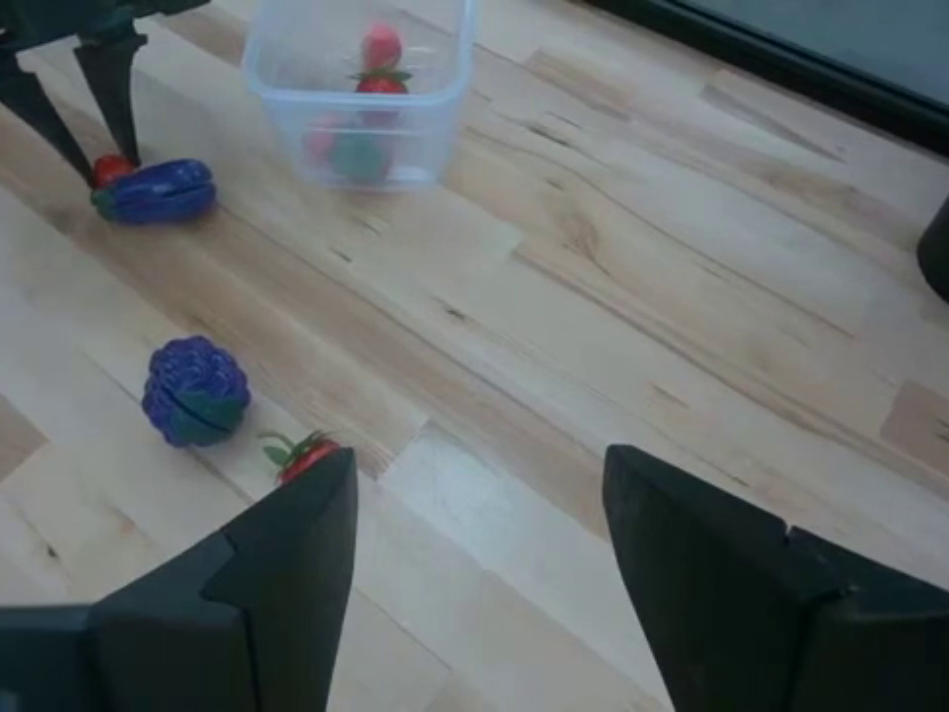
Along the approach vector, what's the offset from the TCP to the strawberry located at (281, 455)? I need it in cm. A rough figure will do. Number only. 18
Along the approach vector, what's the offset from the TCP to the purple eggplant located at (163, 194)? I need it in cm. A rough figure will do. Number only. 30
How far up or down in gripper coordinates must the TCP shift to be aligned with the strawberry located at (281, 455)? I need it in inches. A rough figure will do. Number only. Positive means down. 4
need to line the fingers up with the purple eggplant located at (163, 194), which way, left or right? left
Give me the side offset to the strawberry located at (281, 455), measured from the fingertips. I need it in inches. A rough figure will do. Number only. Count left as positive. 3
